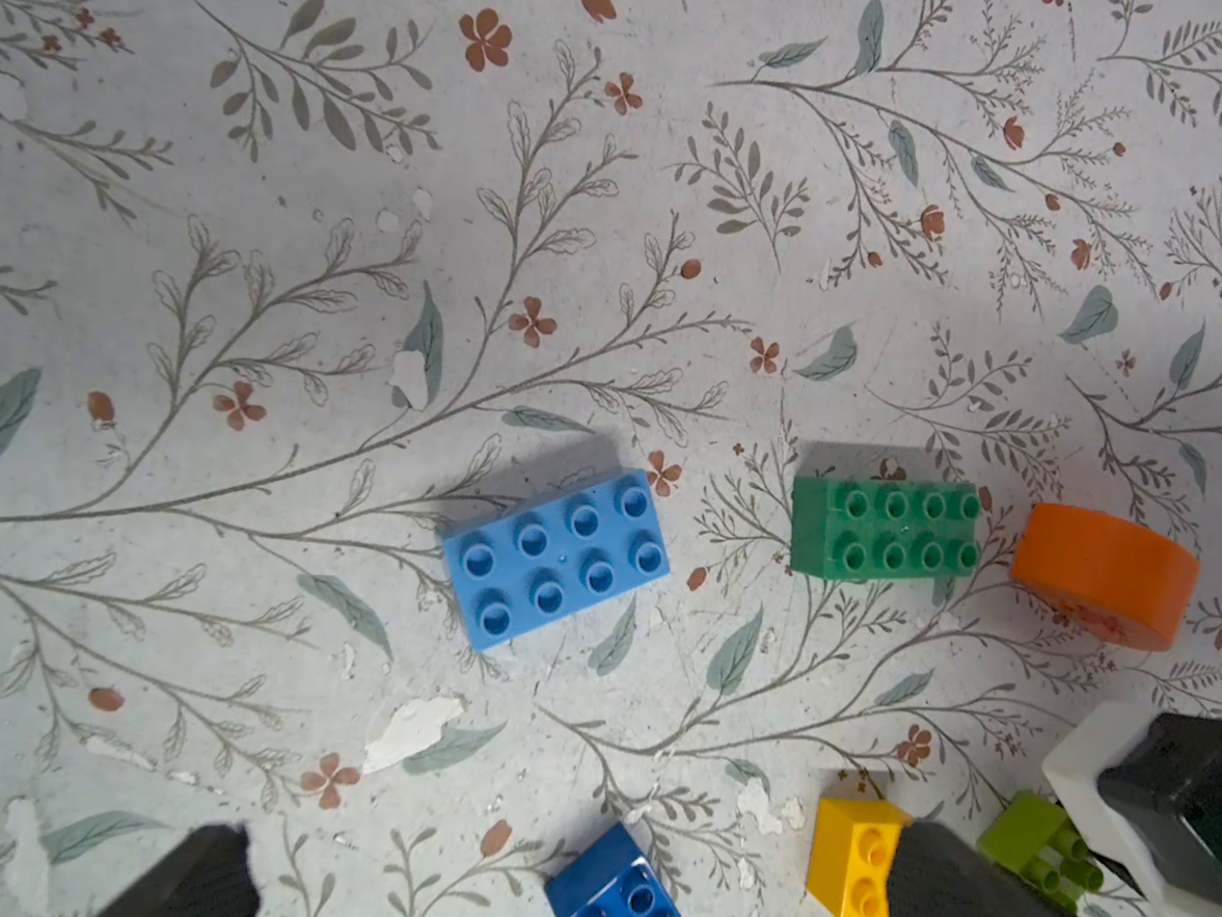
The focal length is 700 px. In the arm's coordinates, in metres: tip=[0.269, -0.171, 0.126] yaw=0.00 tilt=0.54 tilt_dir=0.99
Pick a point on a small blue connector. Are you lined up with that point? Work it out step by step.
Small blue connector: pixel (619, 916)
Spot straight below the gripper: (471, 649)
Error right in the picture ≈ 0.044 m
Error up in the picture ≈ -0.082 m
Picture right, in the arm's axes = (cos(yaw), sin(yaw)) = (cos(0.00), sin(0.00)) = (1.000, 0.000)
Picture up, in the arm's axes = (-sin(yaw), cos(yaw)) = (0.000, 1.000)
Move = error right · picture right + error up · picture up = 0.044 · (1.000, 0.000) + (-0.082) · (0.000, 1.000) = (0.044, -0.082) m
New position = tip + move = (0.269, -0.171) + (0.044, -0.082) = (0.313, -0.253) m
Length of the move = √(0.044² + (-0.082)²) = 0.093 m
Lined up (within 0.02 m)? 0.093 ≥ 0.02, so no
